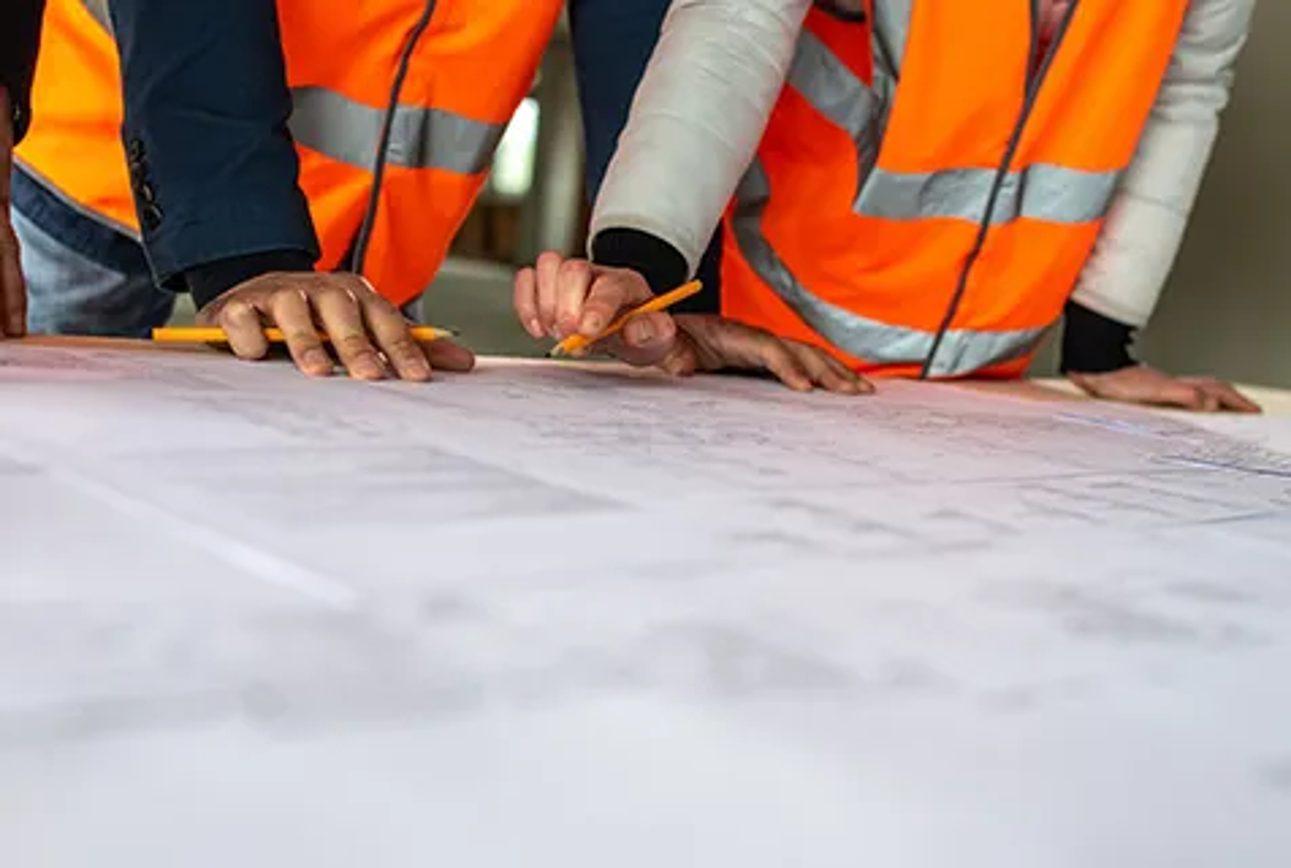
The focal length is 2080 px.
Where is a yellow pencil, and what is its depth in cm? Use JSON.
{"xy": [269, 334], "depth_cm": 118.7}
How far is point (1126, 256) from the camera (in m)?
1.647
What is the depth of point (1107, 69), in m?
1.541
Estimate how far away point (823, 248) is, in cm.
156.5
